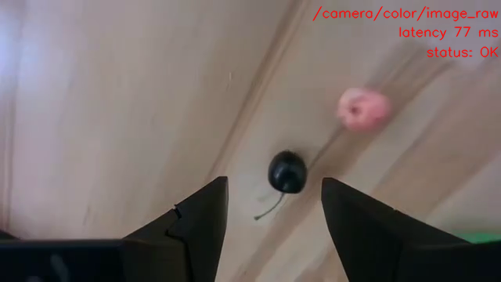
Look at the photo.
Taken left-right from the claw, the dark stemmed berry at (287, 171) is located 10 mm right.
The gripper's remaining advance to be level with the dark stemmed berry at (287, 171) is 38 mm.
